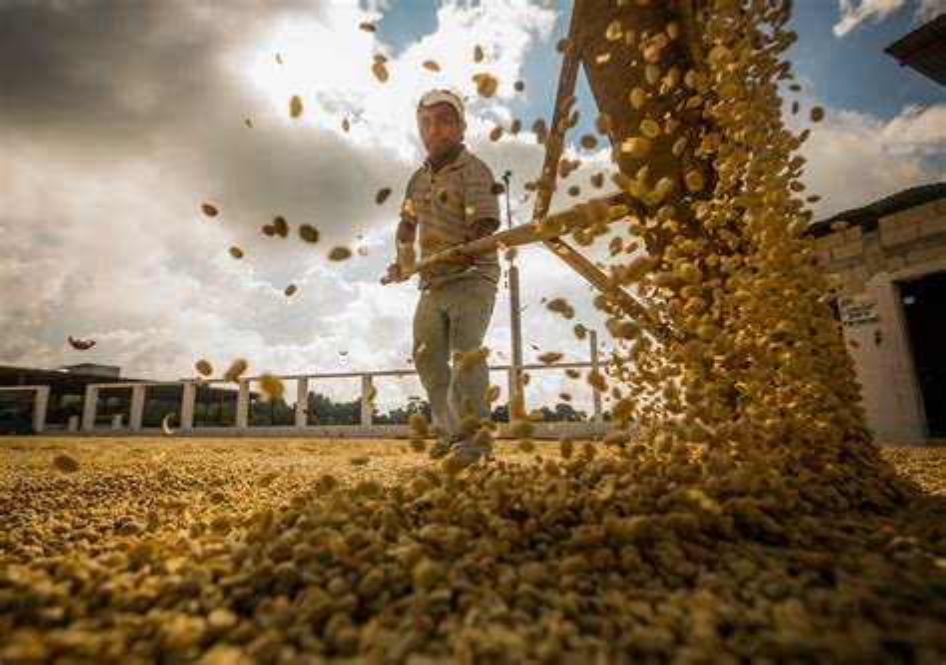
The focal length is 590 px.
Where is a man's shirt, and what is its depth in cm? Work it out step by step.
Location: (452, 214)
Opposite edges: (454, 278), (462, 146)
Apparent size = √((462 − 454)² + (278 − 146)²) = 132 px
Physical size ≈ 61.8 cm
Distance = focal length × physical size / apparent size = 590 × 61.8 / 132 = 276.2 cm
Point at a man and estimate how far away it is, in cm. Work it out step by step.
Location: (456, 282)
Opposite edges: (444, 90), (464, 462)
Apparent size = √((464 − 444)² + (462 − 90)²) = 373 px
Physical size ≈ 171.4 cm
Distance = focal length × physical size / apparent size = 590 × 171.4 / 373 = 271.1 cm
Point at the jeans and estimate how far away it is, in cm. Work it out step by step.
Location: (450, 338)
Opposite edges: (454, 280), (458, 450)
Apparent size = √((458 − 454)² + (450 − 280)²) = 170 px
Physical size ≈ 76.7 cm
Distance = focal length × physical size / apparent size = 590 × 76.7 / 170 = 266.2 cm
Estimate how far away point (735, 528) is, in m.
1.361
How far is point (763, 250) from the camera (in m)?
1.729
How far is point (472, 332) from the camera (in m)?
2.642
